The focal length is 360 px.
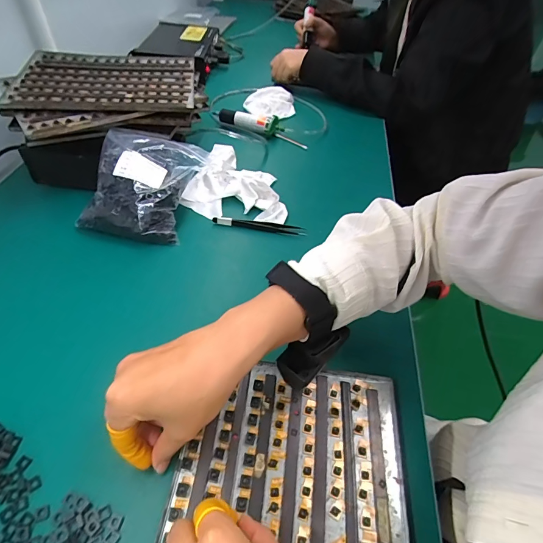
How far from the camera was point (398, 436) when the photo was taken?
1.038ft

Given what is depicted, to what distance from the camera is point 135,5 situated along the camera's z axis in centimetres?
138.0

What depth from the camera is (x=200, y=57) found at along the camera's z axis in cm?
76.3

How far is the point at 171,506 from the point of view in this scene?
27.6cm

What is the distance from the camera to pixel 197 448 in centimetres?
30.5

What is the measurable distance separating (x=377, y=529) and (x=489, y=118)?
1.001m

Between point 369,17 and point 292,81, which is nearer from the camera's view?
point 292,81

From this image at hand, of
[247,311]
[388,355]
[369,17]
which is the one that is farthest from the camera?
[369,17]

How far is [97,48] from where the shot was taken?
1555 millimetres

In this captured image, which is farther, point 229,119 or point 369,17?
point 369,17

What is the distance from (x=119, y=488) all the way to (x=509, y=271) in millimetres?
338

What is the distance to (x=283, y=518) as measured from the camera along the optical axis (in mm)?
275

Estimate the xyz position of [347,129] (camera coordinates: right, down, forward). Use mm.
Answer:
(148, -277, 689)

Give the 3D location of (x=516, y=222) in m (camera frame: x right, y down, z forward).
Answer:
(0.171, -0.034, 0.247)

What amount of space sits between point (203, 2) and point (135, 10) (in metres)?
0.292

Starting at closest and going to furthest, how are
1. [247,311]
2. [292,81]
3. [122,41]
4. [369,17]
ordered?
[247,311] → [292,81] → [369,17] → [122,41]

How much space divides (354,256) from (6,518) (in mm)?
326

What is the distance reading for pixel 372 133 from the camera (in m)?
0.714

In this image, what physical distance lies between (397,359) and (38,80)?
24.15 inches

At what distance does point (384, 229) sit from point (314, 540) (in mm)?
240

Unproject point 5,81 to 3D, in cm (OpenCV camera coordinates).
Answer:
(-38.9, -27.8, 52.0)

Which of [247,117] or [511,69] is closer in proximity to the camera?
[247,117]

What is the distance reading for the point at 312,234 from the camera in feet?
1.580
